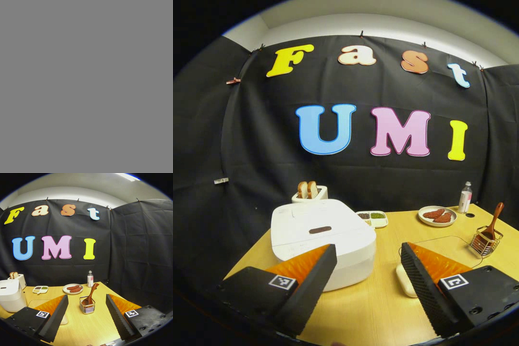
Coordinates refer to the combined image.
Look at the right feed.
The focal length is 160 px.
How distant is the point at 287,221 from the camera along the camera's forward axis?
0.360 meters

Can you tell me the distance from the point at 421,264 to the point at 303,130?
814mm

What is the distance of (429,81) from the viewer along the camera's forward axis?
2.329 feet

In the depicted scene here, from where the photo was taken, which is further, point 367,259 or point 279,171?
point 279,171

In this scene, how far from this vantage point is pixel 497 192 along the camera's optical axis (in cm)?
59.9

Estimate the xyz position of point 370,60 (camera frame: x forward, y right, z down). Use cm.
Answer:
(68.7, 11.7, -77.5)

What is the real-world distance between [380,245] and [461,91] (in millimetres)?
1146

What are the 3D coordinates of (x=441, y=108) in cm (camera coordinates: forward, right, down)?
(72.1, 56.3, -45.6)

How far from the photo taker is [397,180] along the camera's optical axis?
0.806m

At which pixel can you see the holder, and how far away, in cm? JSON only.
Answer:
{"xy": [485, 241], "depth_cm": 28.5}

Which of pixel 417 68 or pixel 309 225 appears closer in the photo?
pixel 309 225

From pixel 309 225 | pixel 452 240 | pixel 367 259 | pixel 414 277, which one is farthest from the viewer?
pixel 452 240

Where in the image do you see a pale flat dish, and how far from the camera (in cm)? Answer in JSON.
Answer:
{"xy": [404, 281], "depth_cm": 27.0}

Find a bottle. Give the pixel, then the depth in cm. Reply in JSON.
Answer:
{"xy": [465, 196], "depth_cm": 59.9}

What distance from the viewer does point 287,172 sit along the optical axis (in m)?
0.801

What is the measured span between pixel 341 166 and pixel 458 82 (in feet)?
3.401

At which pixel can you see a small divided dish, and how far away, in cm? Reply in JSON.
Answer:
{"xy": [373, 218], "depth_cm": 66.8}

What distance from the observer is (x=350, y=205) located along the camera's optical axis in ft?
2.752

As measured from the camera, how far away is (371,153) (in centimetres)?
79.7

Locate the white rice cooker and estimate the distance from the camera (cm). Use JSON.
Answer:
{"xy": [321, 238], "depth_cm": 27.3}

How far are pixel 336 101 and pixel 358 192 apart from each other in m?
0.576

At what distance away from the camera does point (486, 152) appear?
2.198ft
